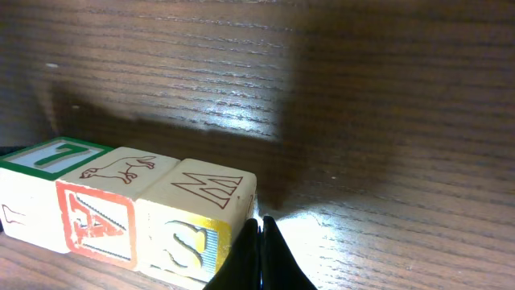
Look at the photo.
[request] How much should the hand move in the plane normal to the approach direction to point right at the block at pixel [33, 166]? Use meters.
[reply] The gripper should go 0.078 m left and 0.026 m up.
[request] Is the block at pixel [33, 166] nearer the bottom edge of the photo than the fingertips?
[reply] Nope.
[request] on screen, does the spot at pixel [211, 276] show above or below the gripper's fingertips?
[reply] In the picture, the spot at pixel [211, 276] is below the gripper's fingertips.
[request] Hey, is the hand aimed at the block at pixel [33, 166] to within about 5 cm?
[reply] Nope
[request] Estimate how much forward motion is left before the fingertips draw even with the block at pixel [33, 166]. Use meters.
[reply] Roughly 0.007 m ahead of the tips.
